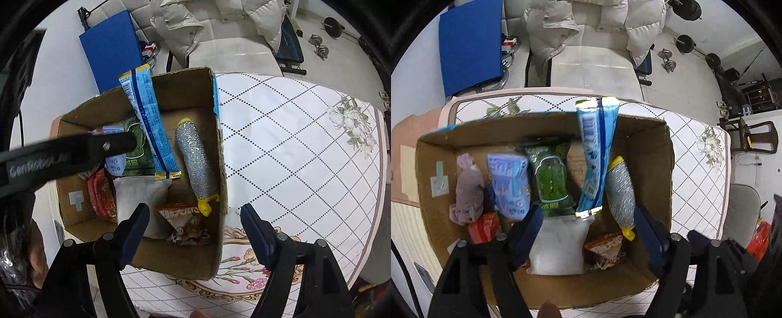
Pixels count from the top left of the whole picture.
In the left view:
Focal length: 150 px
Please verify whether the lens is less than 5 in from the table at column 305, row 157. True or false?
False
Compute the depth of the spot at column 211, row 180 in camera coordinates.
Approximately 21.2 cm
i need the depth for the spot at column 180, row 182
Approximately 25.9 cm
